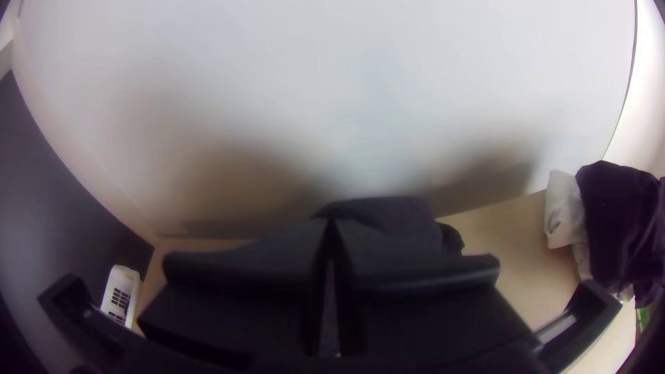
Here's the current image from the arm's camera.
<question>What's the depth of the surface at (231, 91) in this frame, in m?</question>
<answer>0.38 m.</answer>
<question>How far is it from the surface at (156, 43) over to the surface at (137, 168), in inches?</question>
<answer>18 in.</answer>
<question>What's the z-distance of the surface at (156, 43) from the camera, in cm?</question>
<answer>30 cm.</answer>
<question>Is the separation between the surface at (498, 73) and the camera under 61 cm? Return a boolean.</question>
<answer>True</answer>
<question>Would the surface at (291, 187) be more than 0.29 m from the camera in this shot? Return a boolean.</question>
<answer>True</answer>
